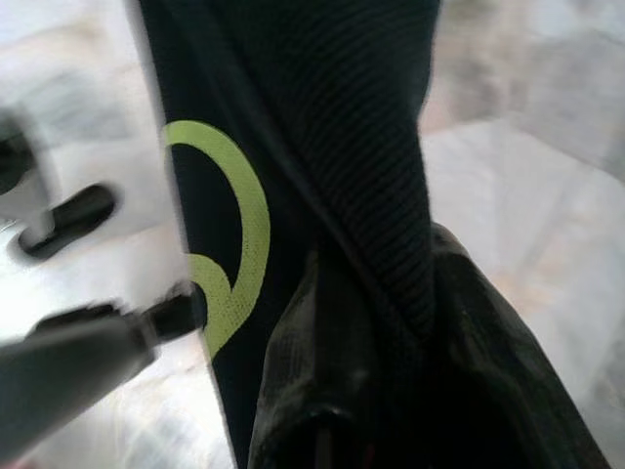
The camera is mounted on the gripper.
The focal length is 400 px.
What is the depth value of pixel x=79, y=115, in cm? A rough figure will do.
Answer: approx. 74 cm
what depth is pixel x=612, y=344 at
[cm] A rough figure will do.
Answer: approx. 84 cm
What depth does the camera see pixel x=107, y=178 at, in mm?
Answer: approx. 727 mm
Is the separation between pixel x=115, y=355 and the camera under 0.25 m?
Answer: no
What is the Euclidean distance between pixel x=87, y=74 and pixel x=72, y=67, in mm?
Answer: approx. 30 mm
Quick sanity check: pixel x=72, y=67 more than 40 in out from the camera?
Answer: no
